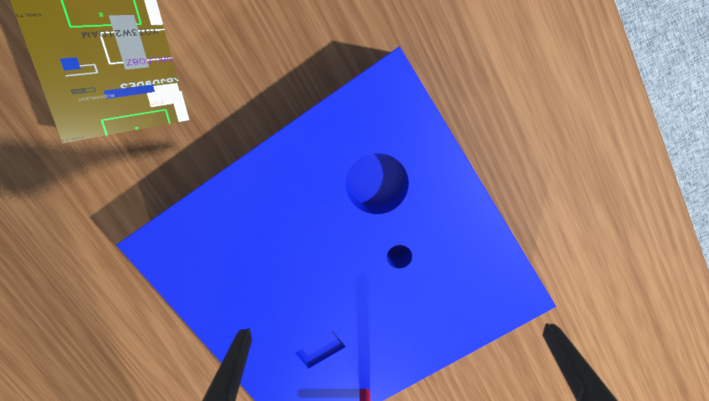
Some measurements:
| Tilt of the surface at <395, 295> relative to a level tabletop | 0 degrees |
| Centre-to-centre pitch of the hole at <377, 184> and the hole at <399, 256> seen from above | 5.0 centimeters |
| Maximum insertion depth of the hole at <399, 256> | 2.1 centimeters |
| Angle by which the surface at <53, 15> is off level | 41 degrees |
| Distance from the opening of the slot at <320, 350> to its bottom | 0.4 centimeters |
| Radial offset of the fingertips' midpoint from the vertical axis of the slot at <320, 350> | 11.8 centimeters |
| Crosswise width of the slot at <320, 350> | 1.6 centimeters |
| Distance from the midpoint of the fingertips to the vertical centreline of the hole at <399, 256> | 4.6 centimeters |
